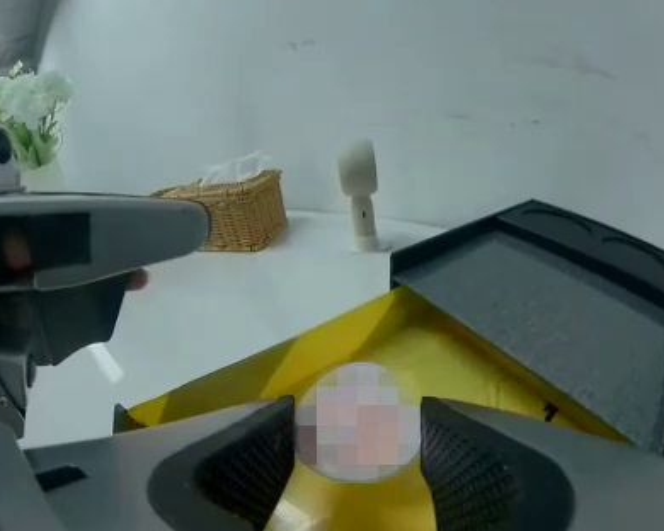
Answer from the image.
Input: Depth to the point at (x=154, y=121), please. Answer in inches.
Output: 28 in
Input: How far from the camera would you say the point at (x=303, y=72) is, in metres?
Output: 0.40 m
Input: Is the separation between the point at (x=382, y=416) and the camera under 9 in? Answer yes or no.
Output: yes
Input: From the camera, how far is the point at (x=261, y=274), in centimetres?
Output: 34 cm
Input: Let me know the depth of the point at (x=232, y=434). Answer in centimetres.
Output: 6 cm
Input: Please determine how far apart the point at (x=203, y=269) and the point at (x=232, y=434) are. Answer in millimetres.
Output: 355 mm
